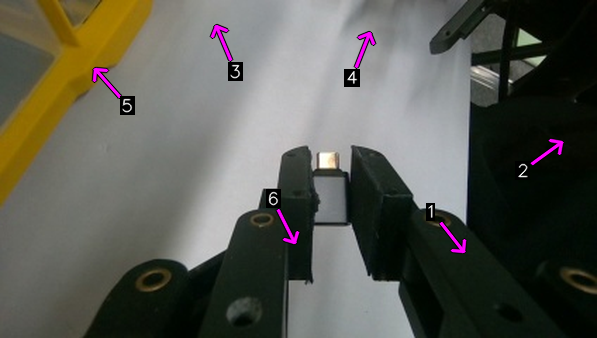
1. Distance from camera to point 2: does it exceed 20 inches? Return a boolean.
false
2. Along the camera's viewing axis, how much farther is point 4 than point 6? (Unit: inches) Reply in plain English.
Relative to the camera, point 4 is deeper than point 6 by 7.3 inches.
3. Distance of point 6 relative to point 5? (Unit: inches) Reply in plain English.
The vector from point 5 to point 6 has a length of 6.5 inches.
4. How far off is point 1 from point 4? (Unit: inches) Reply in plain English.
Measured point to point, point 4 and point 1 are 9.7 inches apart.
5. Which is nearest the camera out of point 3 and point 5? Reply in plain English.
Of point 3 and point 5, nearest the camera position is point 5.
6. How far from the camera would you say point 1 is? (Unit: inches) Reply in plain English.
From the look of it, point 1 is 2.4 inches from the camera.
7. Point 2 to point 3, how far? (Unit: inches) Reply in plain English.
The distance from point 2 to point 3 is 11.7 inches.
